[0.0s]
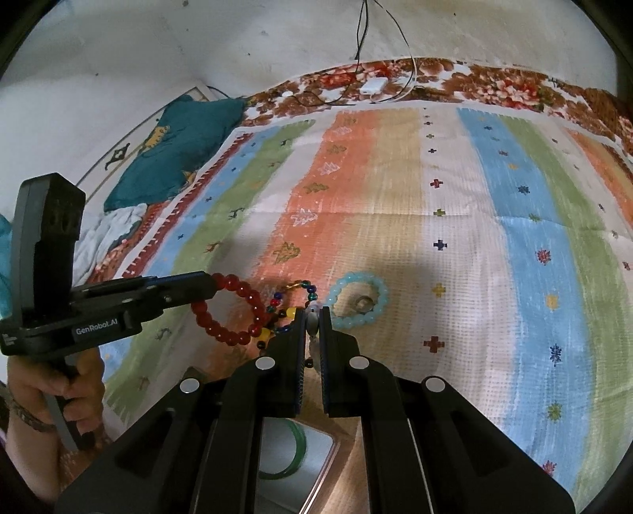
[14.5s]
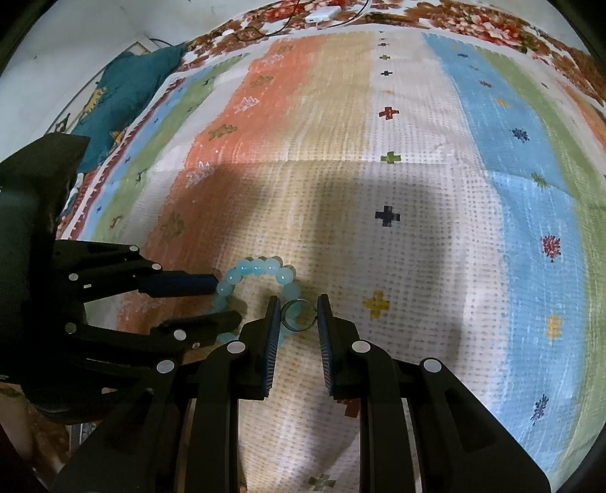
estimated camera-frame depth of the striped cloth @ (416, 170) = 154 millimeters
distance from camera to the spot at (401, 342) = 115 millimeters
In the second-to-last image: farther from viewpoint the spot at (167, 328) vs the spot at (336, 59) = the spot at (336, 59)
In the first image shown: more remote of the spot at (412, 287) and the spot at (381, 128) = the spot at (381, 128)
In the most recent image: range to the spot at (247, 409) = 121 millimeters
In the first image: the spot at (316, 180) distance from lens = 413 millimeters
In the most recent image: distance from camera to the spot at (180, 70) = 514 millimeters
